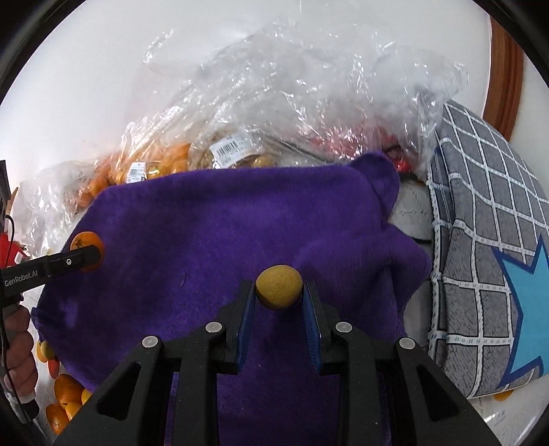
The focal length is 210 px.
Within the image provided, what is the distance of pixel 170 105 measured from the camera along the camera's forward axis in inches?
9.62

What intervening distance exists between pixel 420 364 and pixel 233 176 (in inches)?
7.47

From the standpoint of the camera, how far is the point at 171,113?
0.815ft

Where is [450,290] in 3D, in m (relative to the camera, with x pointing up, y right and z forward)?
(-0.037, 0.114, 0.101)

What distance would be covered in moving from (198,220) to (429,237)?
21.6 centimetres

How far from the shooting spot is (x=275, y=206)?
7.22 inches

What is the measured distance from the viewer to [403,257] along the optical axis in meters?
0.101

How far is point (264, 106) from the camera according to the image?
20.9 cm

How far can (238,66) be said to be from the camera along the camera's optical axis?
207 mm

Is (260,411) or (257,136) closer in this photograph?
(260,411)

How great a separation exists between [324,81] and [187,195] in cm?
18.4

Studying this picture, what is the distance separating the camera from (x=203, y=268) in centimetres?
15.9

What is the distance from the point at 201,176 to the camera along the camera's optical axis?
19.2 centimetres

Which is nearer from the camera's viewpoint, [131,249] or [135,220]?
[131,249]

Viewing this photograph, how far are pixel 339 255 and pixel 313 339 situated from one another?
2.46 inches

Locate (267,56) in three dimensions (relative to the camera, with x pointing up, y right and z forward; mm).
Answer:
(207, -12, 185)

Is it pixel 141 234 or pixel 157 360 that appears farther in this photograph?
pixel 141 234
